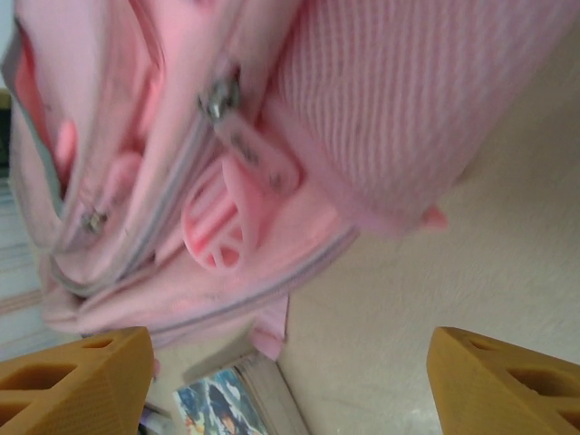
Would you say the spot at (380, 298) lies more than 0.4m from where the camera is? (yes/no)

no

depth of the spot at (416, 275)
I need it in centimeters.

14.6cm

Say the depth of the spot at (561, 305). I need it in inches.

4.5in

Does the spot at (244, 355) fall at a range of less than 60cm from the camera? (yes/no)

yes

